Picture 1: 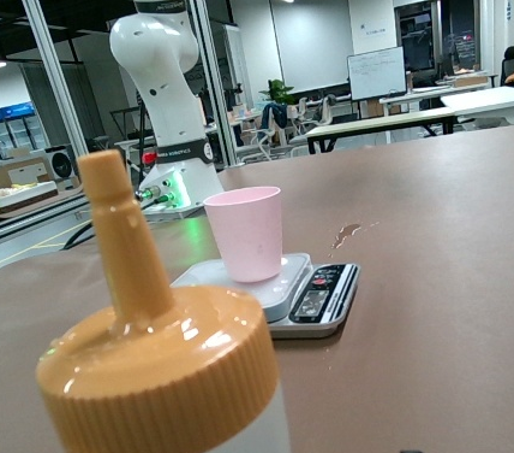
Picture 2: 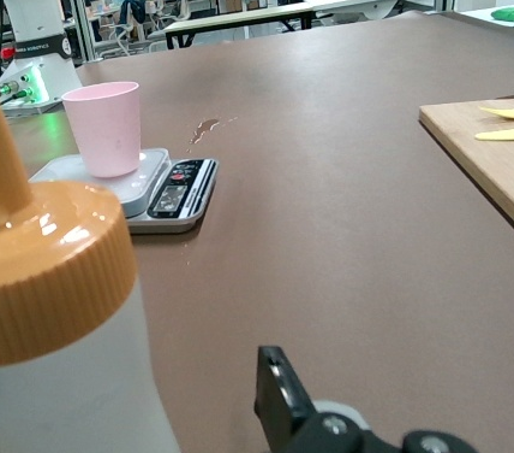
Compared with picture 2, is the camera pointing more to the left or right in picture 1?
Left.
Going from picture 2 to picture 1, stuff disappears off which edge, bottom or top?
Bottom.
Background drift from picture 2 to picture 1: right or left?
Right.
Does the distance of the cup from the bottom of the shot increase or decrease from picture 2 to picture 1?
Decrease.
